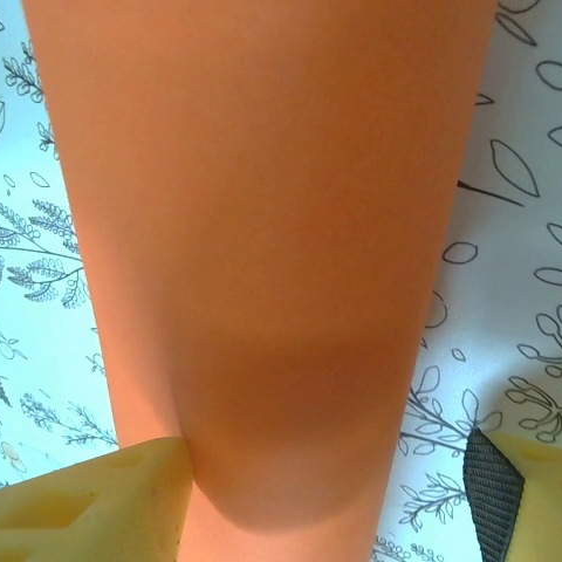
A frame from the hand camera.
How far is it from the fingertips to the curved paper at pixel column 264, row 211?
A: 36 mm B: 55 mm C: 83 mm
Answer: B
